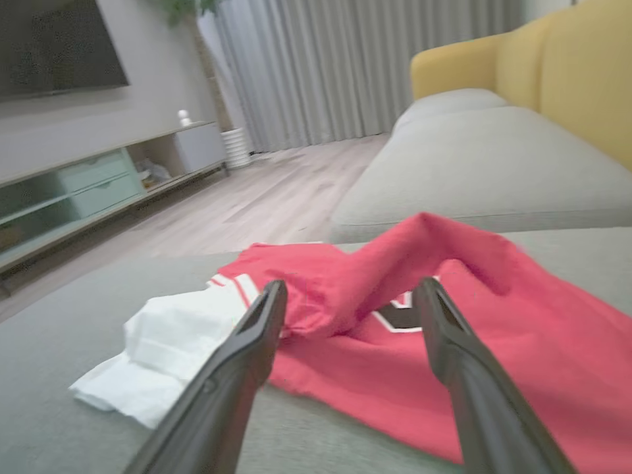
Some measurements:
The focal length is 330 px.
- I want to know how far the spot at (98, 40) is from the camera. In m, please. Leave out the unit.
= 2.394
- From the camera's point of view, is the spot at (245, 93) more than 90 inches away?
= yes
